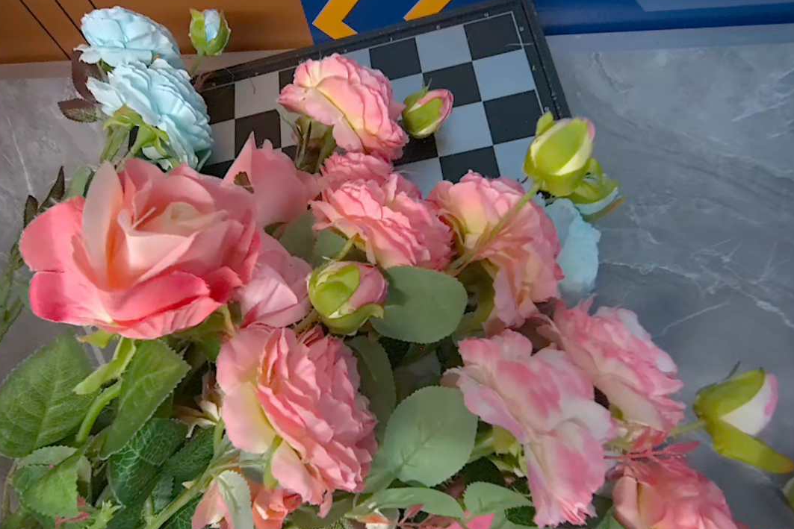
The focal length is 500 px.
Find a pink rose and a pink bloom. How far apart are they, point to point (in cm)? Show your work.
Pink rose: pixel (142, 252), depth ≈ 14.6 cm
Pink bloom: pixel (526, 392), depth ≈ 18.5 cm
Gap in the image plane ≈ 13.1 cm
Depth gap = 18.5 - 14.6 = 3.9 cm
Distance = sqrt(gap in the image plane^2 + depth gap^2) = sqrt(13.1^2 + 3.9^2) = 13.7 cm
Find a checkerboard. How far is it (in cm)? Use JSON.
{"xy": [476, 50], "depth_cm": 35.9}
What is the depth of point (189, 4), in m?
0.452
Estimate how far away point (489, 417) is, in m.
0.186
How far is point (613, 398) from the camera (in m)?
0.209
